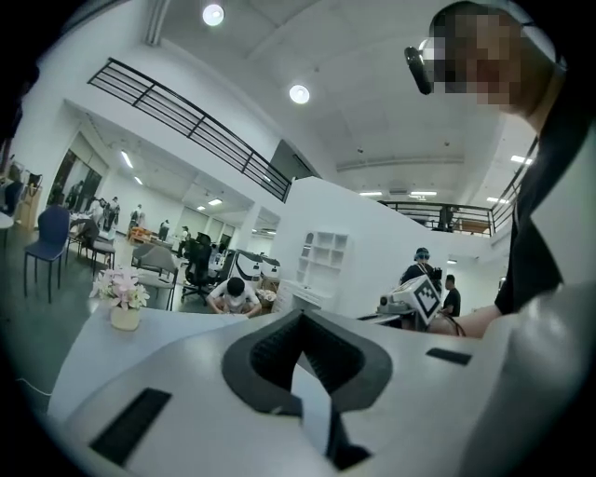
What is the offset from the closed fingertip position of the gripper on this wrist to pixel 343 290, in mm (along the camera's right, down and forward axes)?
(793, 874, 2305)

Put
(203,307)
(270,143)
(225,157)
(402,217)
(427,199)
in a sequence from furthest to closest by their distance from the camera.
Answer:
(427,199), (270,143), (225,157), (402,217), (203,307)

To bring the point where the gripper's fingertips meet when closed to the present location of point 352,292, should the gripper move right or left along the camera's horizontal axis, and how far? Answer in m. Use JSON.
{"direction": "right", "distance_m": 0.935}

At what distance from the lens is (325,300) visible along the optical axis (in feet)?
6.716

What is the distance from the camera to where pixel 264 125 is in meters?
3.459

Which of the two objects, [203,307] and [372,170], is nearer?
[203,307]

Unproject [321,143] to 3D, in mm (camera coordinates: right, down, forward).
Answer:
(913, -3952, 5016)

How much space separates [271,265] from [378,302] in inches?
89.09

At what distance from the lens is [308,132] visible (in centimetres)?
449.6

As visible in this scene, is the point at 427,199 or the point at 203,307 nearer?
the point at 203,307

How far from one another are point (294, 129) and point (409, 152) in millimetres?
4252

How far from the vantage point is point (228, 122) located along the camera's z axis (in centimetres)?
265.3

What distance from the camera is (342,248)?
8.441ft

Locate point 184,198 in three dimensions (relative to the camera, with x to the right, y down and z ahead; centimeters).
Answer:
(-480.3, -171.3, 479.6)

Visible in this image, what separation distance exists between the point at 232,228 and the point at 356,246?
540.9 cm

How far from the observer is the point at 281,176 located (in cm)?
410.3

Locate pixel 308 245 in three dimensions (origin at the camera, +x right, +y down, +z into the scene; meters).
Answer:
(0.197, 0.124, 2.923)

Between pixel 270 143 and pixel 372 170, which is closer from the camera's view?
pixel 270 143

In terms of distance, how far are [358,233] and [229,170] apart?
124.27 inches

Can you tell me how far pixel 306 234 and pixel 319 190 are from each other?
128.7cm

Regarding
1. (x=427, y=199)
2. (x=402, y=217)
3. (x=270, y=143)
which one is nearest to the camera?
(x=402, y=217)

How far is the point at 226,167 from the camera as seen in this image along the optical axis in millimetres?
2808

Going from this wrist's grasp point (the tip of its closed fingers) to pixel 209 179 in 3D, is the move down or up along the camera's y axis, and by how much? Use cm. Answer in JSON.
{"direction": "up", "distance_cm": 145.1}

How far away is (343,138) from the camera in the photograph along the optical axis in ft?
14.775

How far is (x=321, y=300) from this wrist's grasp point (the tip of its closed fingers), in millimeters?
2157

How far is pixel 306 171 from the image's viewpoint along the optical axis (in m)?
5.910

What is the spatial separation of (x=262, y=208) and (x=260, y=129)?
2.383m
